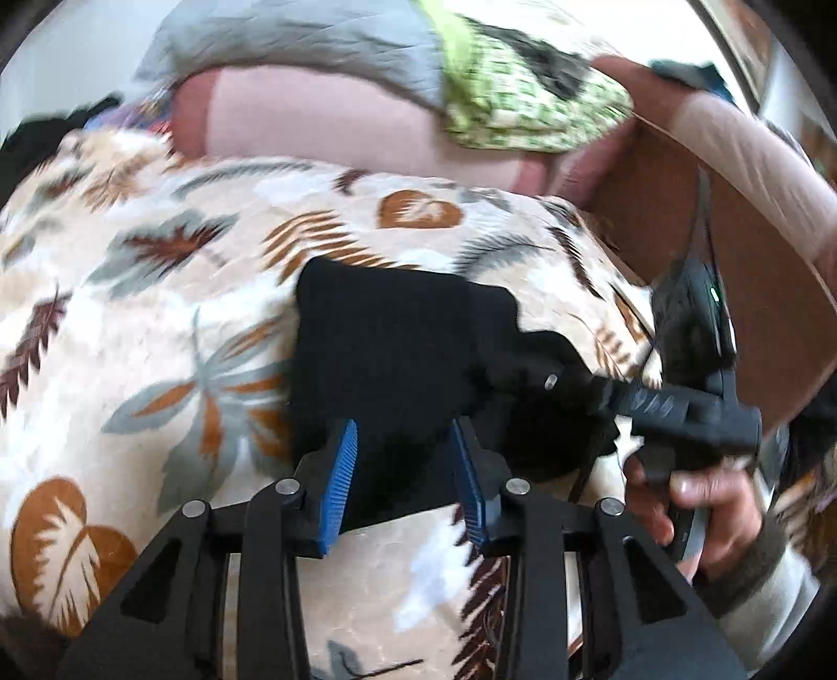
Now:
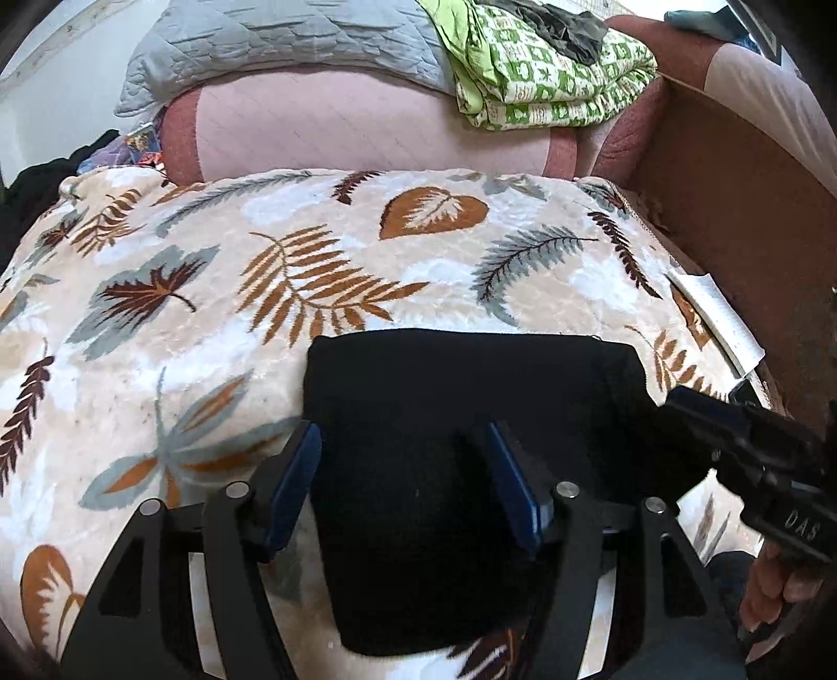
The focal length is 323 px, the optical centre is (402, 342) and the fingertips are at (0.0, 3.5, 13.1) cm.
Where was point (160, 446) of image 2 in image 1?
[198, 372]
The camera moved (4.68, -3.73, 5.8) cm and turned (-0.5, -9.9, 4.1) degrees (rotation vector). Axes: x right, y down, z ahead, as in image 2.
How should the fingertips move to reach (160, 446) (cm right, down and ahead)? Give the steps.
In image 1: (198, 372)
Lens distortion: too large to triangulate
Depth ≈ 14.9 cm
Right of the camera ≈ -14.8 cm
Down from the camera ≈ 6.4 cm
Offset = (right, down, depth) - fingertips = (-14.8, 6.4, 14.9) - (0.0, 3.5, 13.1) = (-14.8, 2.9, 1.8) cm
If I closed now, would that point be between the fingertips? no
